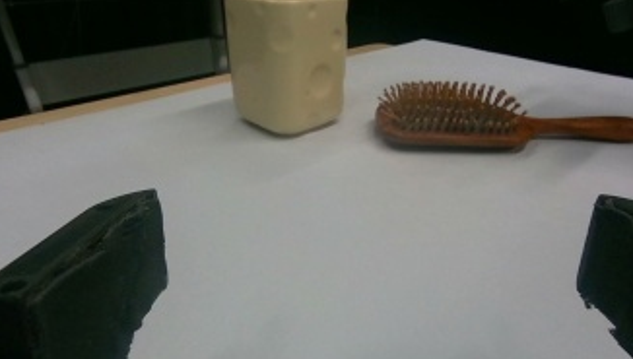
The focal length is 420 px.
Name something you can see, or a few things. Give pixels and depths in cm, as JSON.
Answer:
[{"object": "brush", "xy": [494, 119], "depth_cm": 34.7}]

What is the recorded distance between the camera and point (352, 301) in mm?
202

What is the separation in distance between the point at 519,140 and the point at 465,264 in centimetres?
16.1

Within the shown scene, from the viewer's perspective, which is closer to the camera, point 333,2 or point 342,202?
point 342,202

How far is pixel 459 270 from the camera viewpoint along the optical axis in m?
0.22

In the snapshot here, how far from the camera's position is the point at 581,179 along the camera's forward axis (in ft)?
1.01

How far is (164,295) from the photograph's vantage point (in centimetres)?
20.5

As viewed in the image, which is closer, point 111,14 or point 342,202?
point 342,202

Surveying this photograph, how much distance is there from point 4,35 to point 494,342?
1740 millimetres

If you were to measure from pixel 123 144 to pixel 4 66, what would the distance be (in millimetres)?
1480

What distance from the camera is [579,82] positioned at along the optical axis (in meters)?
0.53

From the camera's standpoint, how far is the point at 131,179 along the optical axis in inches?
12.04

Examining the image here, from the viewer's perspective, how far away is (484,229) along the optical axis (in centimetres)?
25.2

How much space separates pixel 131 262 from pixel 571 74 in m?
0.63

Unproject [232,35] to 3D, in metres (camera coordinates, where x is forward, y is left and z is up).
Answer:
(0.358, 0.070, 0.120)

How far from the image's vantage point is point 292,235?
0.25 m

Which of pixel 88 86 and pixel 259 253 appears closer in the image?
pixel 259 253

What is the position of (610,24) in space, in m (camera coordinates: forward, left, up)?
(0.287, -0.205, 0.108)
